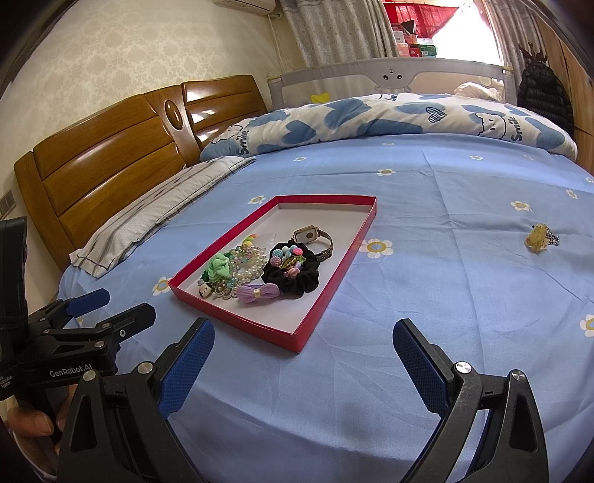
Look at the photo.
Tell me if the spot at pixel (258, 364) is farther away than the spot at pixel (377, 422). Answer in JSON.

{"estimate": true}

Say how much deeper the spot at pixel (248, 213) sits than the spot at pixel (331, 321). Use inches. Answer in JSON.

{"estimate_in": 10.3}

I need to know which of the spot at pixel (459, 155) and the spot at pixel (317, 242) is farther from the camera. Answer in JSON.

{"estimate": "spot at pixel (459, 155)"}

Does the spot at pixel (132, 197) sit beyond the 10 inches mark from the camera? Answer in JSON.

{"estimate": true}

